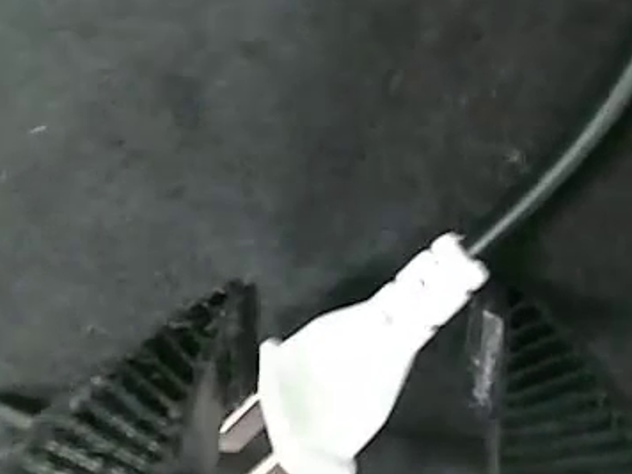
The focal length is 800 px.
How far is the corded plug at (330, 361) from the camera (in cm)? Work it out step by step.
True size ≈ 1.9 cm
Edge pixels: (291, 335), (394, 405)
Size in the image = √((394 - 291)² + (405 - 335)²) = 125 px
Depth = focal length · true size / size in the image = 800 · 1.9 / 125 = 12.2 cm
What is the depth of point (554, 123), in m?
0.112
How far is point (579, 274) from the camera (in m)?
0.117
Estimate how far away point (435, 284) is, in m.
0.116
